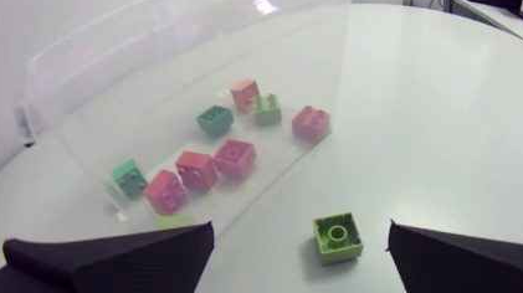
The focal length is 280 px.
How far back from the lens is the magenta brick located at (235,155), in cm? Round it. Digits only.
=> 20
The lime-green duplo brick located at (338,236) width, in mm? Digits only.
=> 33
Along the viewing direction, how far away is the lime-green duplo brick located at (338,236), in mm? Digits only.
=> 211
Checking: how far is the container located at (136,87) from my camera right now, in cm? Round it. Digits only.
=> 11
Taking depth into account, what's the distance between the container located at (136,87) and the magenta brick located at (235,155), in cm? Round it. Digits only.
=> 11
